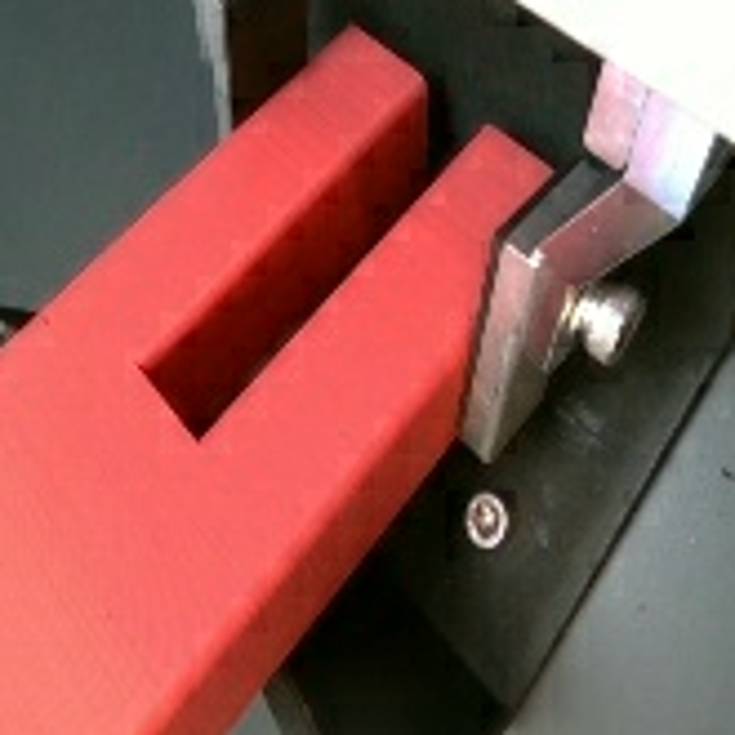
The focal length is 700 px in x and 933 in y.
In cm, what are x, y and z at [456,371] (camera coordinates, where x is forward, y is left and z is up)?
(12.9, -1.6, -0.1)

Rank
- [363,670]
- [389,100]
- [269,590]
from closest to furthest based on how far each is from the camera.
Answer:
[269,590], [363,670], [389,100]

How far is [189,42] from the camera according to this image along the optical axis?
22.2 centimetres

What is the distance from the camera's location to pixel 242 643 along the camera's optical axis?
104mm

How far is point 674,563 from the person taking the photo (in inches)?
5.76

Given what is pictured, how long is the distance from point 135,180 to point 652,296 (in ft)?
0.54

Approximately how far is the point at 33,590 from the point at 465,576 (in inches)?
3.74

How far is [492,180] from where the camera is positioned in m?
0.14

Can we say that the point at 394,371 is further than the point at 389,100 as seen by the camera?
No

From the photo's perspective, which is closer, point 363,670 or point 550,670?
point 363,670

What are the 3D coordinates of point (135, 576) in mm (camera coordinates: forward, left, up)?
(102, 35, -24)

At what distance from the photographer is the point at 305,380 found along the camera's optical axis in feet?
0.40

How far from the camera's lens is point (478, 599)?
0.16 meters

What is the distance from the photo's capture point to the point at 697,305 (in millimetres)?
139

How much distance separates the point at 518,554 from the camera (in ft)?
0.51

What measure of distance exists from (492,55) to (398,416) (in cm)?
6.1

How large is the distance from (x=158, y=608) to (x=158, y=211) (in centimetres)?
6.4

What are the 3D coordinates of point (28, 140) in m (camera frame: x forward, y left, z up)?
(0.262, 0.129, 0.065)

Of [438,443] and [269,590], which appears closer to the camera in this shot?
[269,590]

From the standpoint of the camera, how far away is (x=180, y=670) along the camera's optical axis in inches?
3.80

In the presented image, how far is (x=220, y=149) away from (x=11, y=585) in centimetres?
7.9

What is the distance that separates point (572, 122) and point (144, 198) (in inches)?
5.74

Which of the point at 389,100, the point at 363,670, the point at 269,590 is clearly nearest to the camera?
the point at 269,590
